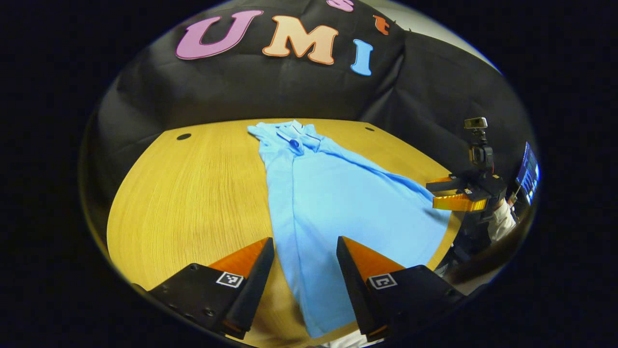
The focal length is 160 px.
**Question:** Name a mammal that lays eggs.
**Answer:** The platypus is a mammal that lays eggs.

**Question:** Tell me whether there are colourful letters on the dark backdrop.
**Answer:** Yes, there are.

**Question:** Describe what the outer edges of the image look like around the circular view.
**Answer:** Black, from a fisheye lens.

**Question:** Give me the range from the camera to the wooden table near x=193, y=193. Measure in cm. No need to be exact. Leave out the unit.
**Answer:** 20

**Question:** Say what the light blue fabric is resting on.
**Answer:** The light blue fabric is lying on a wooden table.

